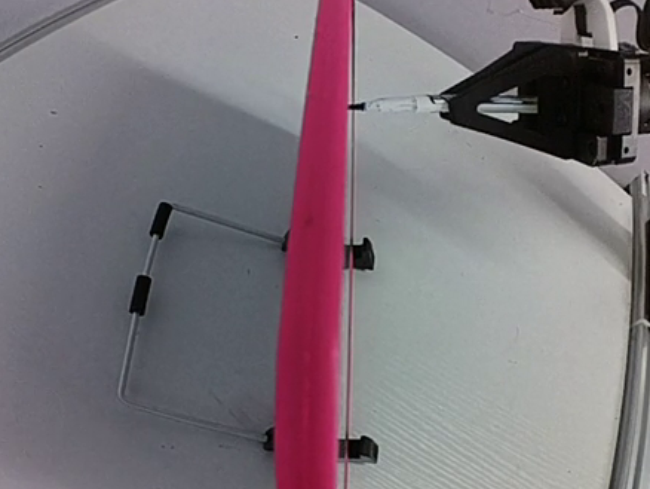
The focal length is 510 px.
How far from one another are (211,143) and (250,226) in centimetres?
9.3

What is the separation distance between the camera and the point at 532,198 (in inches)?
22.11

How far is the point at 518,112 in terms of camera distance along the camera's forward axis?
27.2 cm

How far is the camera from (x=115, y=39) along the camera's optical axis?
47.7cm

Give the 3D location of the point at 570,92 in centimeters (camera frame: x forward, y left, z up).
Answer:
(25.9, -14.0, 8.8)

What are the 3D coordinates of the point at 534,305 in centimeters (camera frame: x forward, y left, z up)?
(46.4, -20.6, -5.8)

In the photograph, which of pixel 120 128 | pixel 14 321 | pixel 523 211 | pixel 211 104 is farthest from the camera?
pixel 523 211

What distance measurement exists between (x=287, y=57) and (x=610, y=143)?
0.388 meters

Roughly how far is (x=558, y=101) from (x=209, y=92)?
0.330m

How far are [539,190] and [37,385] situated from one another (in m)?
0.555

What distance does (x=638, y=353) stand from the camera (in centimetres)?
47.4

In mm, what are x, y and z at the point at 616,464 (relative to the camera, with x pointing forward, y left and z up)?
(392, -277, -205)

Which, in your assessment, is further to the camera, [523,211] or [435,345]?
[523,211]

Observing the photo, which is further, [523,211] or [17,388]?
[523,211]

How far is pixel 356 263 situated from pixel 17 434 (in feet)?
0.924

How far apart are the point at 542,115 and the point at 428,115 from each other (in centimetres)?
31.5

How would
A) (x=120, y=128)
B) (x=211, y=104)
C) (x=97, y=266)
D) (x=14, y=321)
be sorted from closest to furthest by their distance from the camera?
(x=14, y=321), (x=97, y=266), (x=120, y=128), (x=211, y=104)

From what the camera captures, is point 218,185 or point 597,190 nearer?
point 218,185

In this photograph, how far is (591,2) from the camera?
244 mm

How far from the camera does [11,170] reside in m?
0.351

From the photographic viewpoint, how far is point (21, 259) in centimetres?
31.7

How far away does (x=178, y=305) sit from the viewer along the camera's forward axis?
0.342 metres

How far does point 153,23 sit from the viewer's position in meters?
0.511
